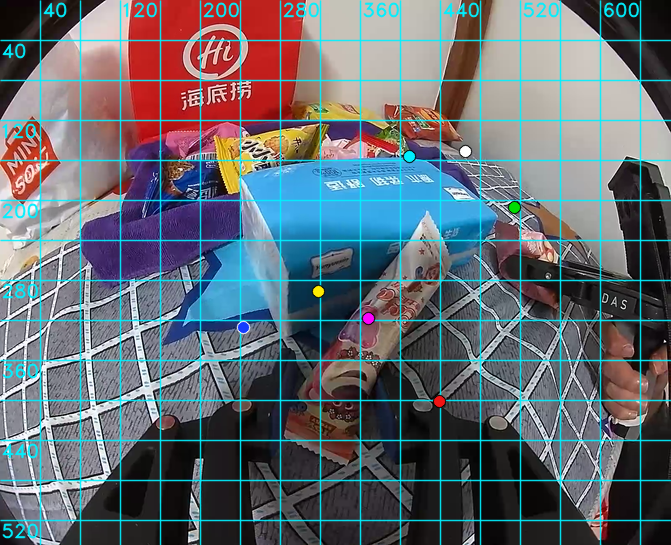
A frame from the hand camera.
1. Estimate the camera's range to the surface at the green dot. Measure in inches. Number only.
11.7
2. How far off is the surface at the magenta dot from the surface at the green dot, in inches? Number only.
13.8
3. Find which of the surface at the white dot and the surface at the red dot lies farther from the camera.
surface at the white dot
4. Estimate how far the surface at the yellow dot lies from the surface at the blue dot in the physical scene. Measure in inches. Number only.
2.0
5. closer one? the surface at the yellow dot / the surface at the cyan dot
surface at the yellow dot
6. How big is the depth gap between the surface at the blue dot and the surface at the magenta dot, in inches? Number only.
1.2
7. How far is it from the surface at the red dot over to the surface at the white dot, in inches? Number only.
27.6
